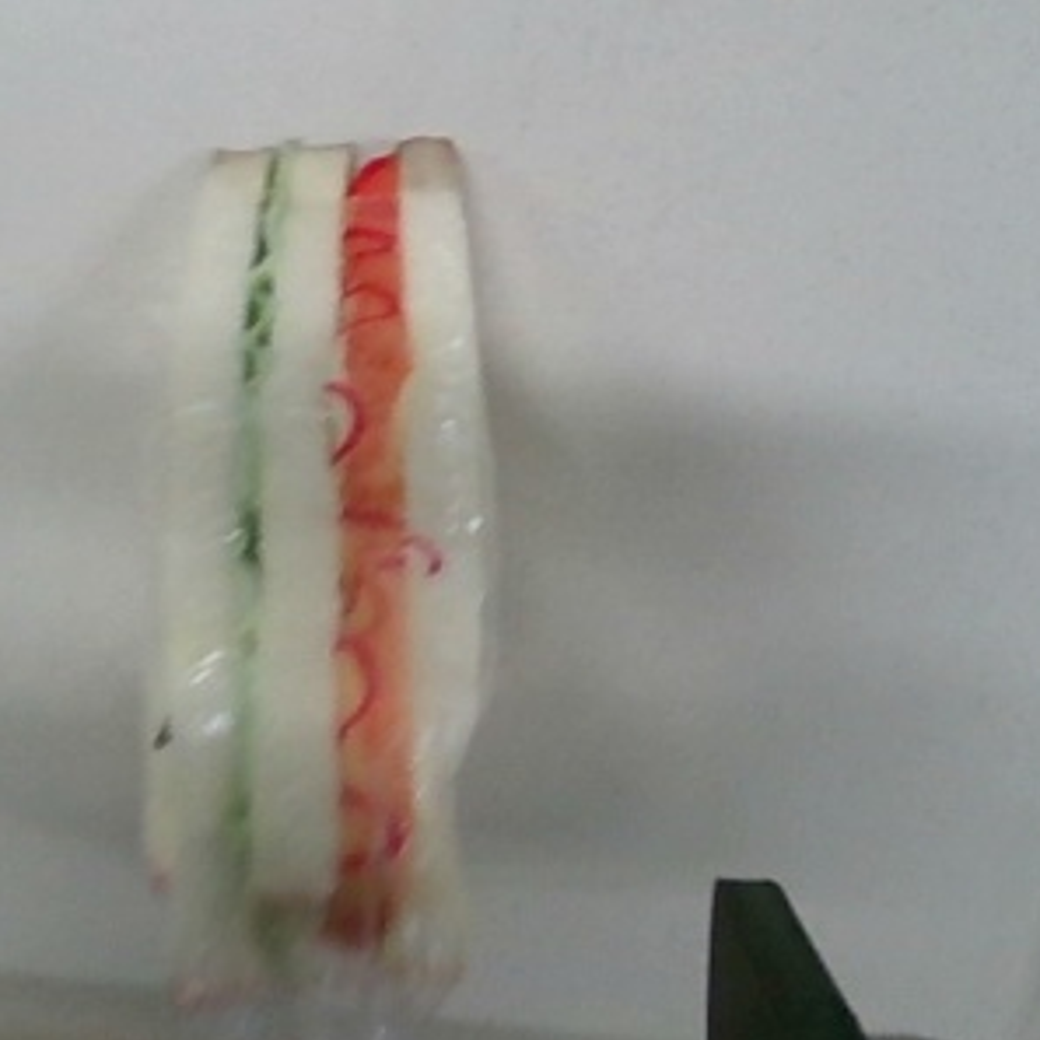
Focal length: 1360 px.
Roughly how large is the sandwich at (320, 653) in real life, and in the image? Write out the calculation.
Physical size: about 13.8 cm
Opposite edges: (308, 979), (339, 150)
Size in pixels = sqrt((339 - 308)^2 + (979 - 150)^2) = 830 px
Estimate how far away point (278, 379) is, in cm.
21.2
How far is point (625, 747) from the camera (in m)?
0.29
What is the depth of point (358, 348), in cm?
21.5
